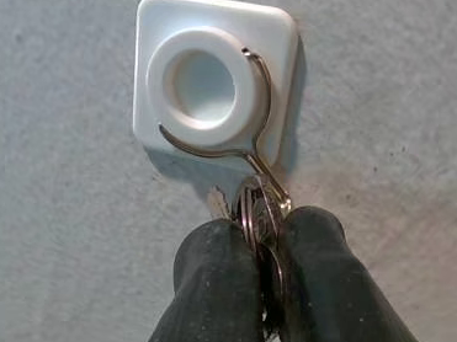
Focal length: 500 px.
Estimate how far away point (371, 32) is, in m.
0.11
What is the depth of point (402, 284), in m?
0.14
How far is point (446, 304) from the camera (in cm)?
13.5
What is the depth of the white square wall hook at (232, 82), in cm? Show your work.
Actual size ≈ 4.1 cm
Edges: (136, 66), (290, 92)
Size in pixels = sqrt((290 - 136)^2 + (92 - 66)^2) = 156 px
Depth = focal length * actual size / size in pixels = 500 * 4.1 / 156 = 13.1 cm
